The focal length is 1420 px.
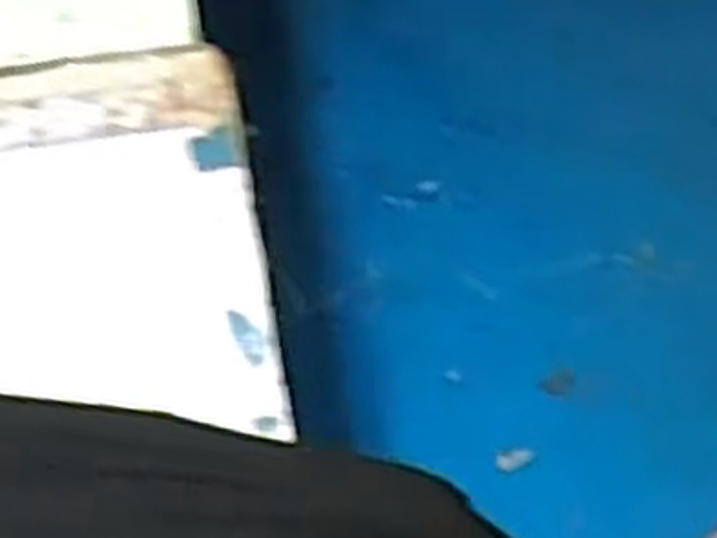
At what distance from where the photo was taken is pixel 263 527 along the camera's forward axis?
1.606ft

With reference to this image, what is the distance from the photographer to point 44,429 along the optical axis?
0.517m

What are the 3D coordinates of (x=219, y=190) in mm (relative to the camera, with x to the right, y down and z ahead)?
(-66, -37, 675)

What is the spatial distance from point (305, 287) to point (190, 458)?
145.0 cm

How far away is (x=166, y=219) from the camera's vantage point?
671 mm

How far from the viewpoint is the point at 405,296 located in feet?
5.781

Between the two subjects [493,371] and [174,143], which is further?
[493,371]

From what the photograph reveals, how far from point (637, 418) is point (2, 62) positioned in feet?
4.127

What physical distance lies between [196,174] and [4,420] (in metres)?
0.196

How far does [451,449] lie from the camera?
1722 millimetres

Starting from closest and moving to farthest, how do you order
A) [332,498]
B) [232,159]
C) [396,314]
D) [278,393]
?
[332,498]
[278,393]
[232,159]
[396,314]

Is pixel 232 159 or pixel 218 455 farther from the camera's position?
pixel 232 159

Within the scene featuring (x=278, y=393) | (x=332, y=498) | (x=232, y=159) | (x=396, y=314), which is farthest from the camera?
(x=396, y=314)

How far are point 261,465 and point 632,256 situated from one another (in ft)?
4.959

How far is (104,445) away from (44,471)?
23mm

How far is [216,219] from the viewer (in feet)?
2.175

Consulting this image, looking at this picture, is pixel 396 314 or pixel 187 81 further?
pixel 396 314

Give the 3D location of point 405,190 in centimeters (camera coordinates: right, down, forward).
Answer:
(6.8, -11.3, 204.2)

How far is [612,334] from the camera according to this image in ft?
6.174

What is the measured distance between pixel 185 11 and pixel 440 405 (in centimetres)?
102.9

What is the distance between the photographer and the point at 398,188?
2034mm

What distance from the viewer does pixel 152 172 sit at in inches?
27.16

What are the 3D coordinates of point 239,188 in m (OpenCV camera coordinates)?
(-0.056, -0.038, 0.672)
